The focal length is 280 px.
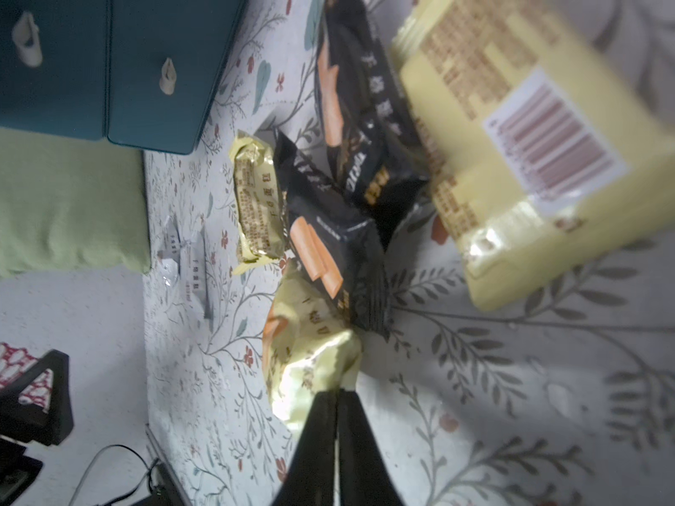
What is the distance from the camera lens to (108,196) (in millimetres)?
531

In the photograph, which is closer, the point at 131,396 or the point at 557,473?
the point at 557,473

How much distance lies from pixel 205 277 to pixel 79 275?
1.982 ft

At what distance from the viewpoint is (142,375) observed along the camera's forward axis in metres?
0.713

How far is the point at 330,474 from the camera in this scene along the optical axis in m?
0.067

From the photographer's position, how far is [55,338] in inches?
24.50

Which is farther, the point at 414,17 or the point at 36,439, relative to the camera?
the point at 36,439

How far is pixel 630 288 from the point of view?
2.51 inches

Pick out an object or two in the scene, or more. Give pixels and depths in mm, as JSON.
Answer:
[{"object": "yellow cookie", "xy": [311, 350], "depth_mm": 98}, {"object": "black cookie", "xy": [329, 245], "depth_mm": 96}]

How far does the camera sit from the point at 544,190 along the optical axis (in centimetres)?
6.1

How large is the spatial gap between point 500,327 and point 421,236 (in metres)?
0.036

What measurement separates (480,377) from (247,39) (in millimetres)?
241

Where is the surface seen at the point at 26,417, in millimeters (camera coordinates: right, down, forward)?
(-269, 133, 245)

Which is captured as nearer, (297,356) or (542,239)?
(542,239)

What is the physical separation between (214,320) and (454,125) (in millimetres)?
273

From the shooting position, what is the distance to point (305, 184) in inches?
4.17

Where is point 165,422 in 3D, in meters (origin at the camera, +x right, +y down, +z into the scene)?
(-0.298, 0.274, 0.491)

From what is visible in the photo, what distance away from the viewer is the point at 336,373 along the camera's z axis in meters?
0.097
